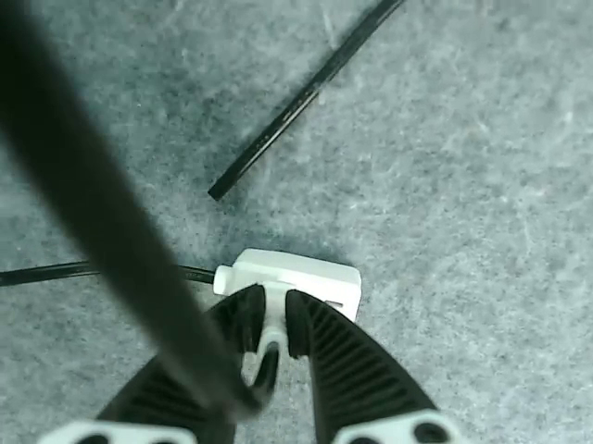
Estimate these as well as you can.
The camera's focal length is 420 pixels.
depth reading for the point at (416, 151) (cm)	15.0
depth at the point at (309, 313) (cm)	11.8
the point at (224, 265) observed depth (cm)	16.3
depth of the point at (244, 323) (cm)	11.0
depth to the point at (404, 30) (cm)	13.9
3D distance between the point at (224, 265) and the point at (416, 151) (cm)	8.4
